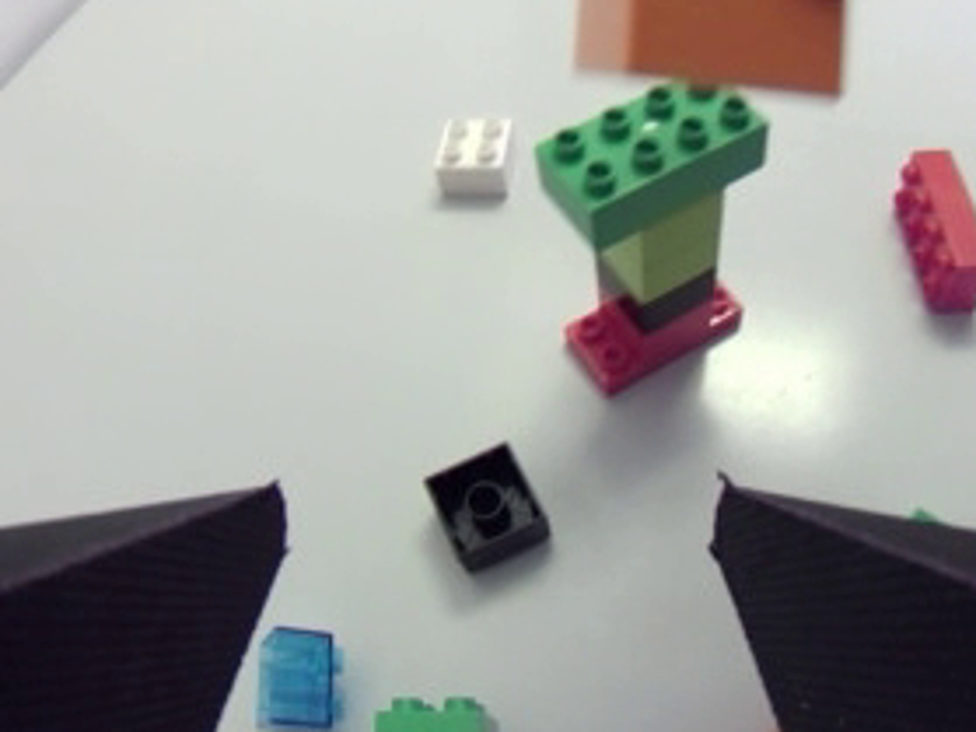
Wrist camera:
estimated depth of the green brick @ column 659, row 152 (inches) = 8.3
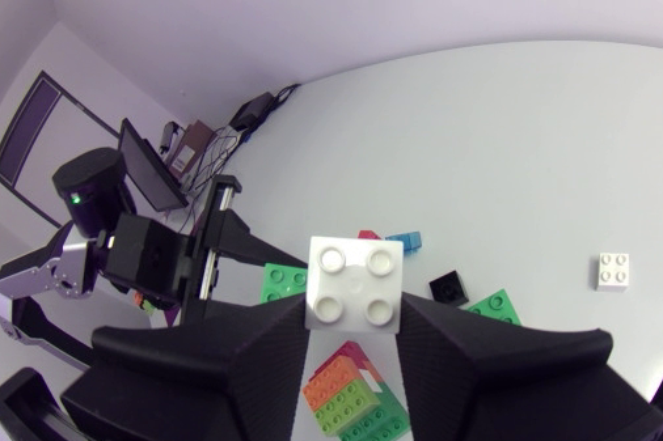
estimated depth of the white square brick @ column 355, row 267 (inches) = 3.8
